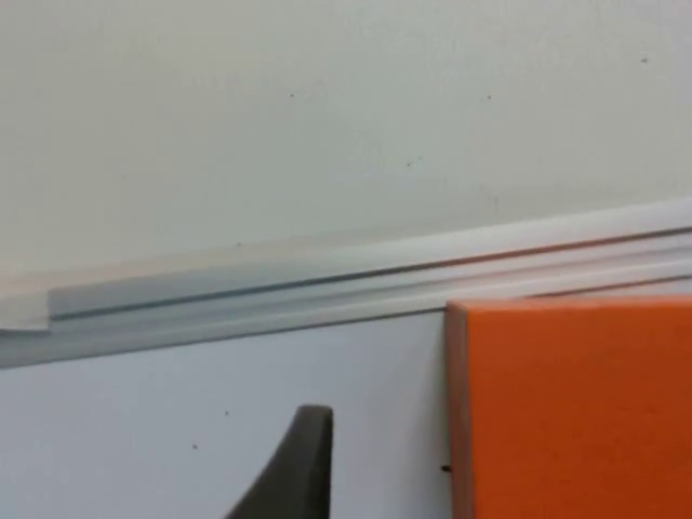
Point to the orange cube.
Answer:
(572, 411)

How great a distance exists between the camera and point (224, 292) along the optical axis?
6.14 inches

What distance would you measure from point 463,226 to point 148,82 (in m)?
0.08

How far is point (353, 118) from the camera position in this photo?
6.17 inches

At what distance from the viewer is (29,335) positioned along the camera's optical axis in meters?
0.16

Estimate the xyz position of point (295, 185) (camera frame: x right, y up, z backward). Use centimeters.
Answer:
(-1.2, 2.2, -15.7)

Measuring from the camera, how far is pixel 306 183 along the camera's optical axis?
0.515ft

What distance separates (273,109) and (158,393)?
7.3 cm

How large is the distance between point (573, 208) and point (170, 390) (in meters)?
0.10

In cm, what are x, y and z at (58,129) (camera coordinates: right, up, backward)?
(-7.0, 3.6, -16.2)

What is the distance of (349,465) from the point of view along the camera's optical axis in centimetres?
15.2

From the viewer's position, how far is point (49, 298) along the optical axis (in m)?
0.16

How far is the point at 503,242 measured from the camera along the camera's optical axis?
0.494 ft

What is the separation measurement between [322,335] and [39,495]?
0.08 m

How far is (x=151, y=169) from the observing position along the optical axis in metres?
0.16
